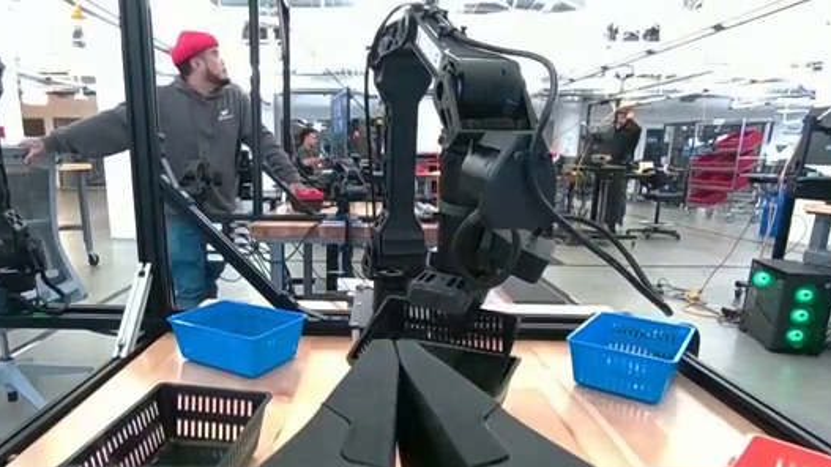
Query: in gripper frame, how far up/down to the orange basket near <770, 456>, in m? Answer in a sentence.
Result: The TCP, moving up or down in the tool frame to center on the orange basket near <770, 456>, needs to go 0.196 m down.
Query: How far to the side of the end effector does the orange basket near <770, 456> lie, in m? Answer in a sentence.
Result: The lateral offset of the orange basket near <770, 456> from the gripper fingertips is 0.302 m to the right.
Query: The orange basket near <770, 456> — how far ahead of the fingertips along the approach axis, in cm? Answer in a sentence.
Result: To be level with the orange basket near <770, 456>, the gripper must still advance 21.1 cm.
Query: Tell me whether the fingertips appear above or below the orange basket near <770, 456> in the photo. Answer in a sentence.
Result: The fingertips appear above the orange basket near <770, 456> in the photo.
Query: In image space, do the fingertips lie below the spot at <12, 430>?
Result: No.
